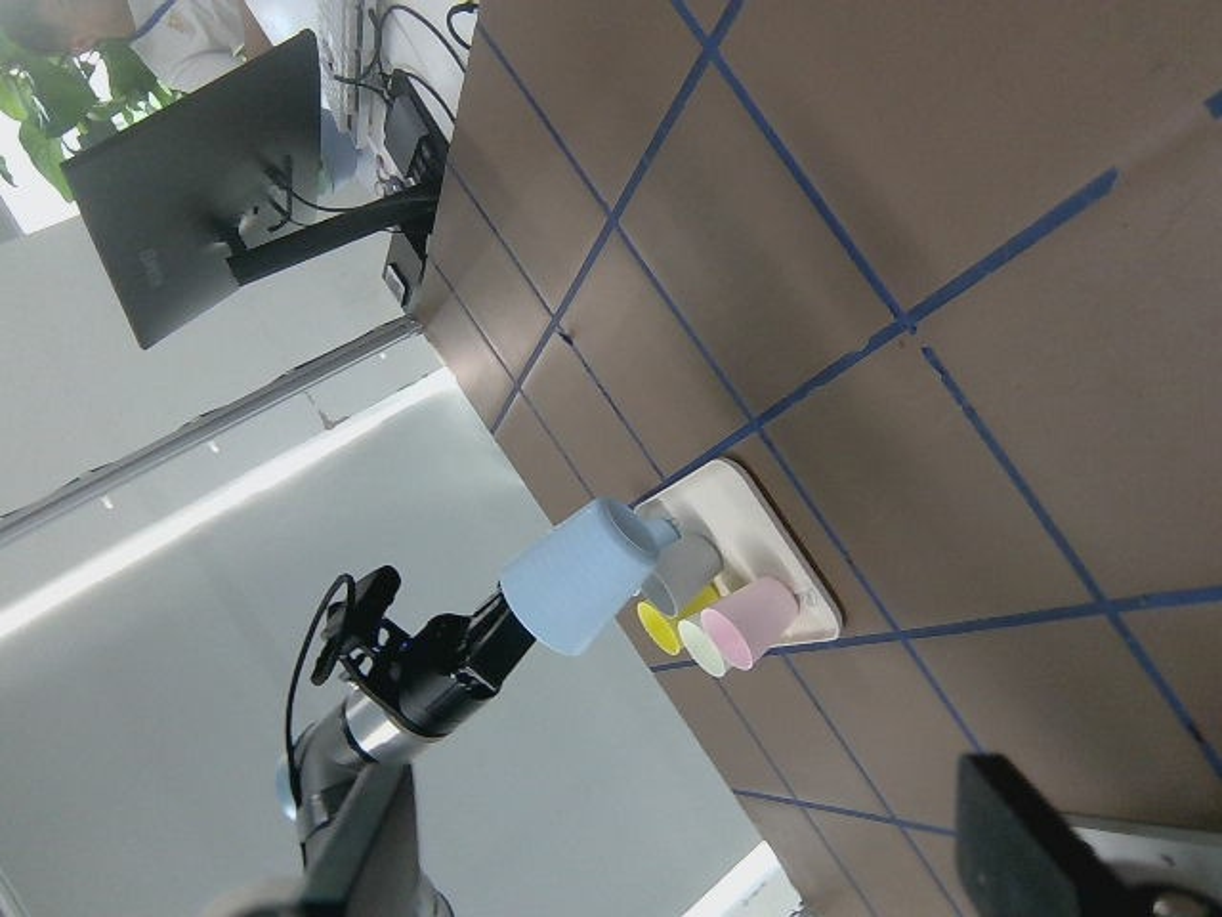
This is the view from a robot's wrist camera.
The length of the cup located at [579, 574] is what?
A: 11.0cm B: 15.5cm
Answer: A
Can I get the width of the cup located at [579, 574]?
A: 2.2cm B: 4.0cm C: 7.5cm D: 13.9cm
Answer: C
